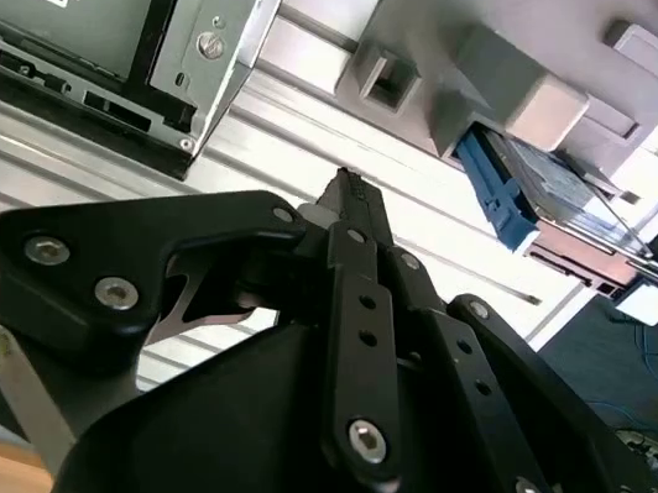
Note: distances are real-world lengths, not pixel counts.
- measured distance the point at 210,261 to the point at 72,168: 35 centimeters
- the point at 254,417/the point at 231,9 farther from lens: the point at 231,9
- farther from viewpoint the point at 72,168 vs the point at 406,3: the point at 72,168
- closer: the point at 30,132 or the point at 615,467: the point at 615,467
